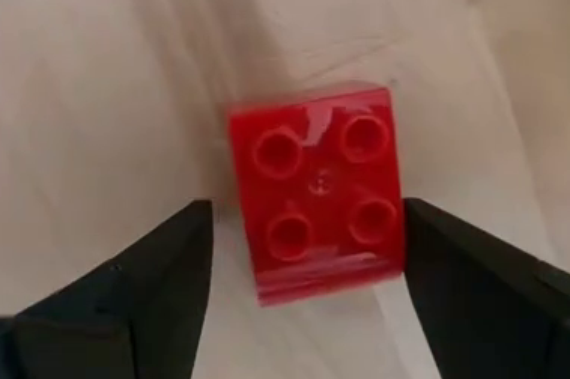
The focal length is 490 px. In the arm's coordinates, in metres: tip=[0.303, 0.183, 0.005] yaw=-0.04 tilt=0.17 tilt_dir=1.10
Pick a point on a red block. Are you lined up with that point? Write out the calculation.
Red block: pixel (319, 193)
Spot straight below the gripper: (303, 217)
Offset right in the image ≈ 0.002 m
Offset up in the image ≈ 0.010 m
Image right, in the arm's axes = (cos(yaw), sin(yaw)) = (cos(-0.04), sin(-0.04)) = (0.999, -0.040)
Image up, in the arm's axes = (-sin(yaw), cos(yaw)) = (0.040, 0.999)
Move = offset right * image right + offset up * image up = 0.002 * (0.999, -0.040) + 0.010 * (0.040, 0.999) = (0.002, 0.010) m
New position = tip + move = (0.303, 0.183) + (0.002, 0.010) = (0.305, 0.193) m
Distance to move = sqrt(0.002^2 + 0.010^2) = 0.010 m
Lined up (within 0.02 m)? 0.010 < 0.02, so yes
